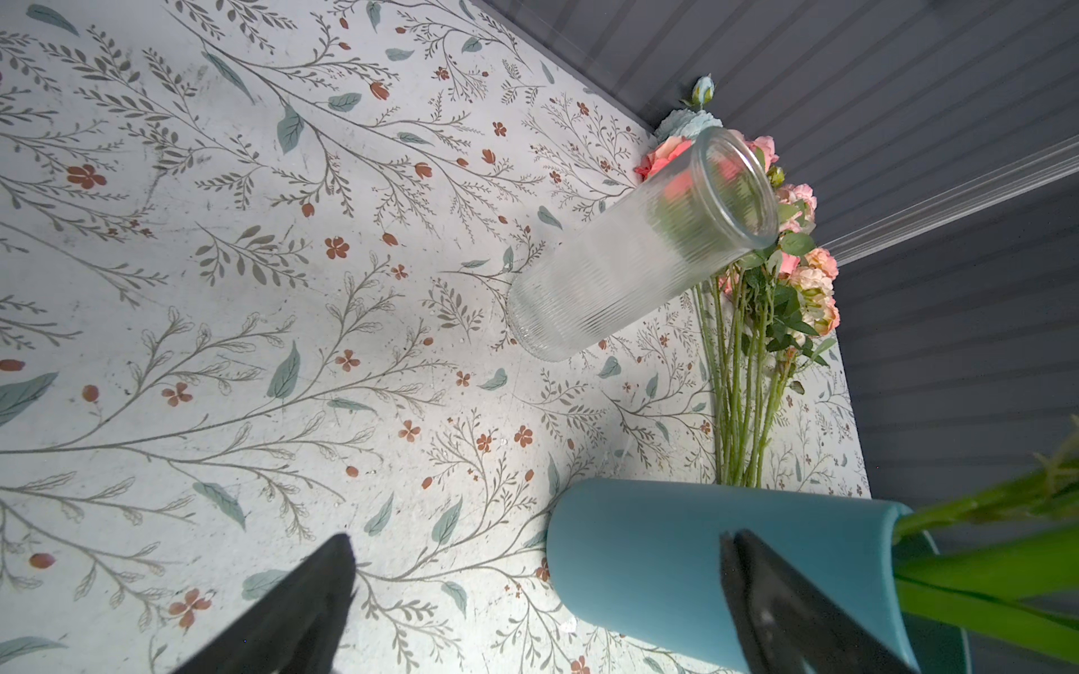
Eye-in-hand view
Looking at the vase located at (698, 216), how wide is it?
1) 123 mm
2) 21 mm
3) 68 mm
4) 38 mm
3) 68 mm
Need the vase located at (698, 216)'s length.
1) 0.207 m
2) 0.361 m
1) 0.207 m
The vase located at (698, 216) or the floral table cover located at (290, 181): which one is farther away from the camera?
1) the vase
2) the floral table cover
2) the floral table cover
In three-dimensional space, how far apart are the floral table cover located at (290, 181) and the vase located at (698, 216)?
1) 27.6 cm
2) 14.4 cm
1) 27.6 cm
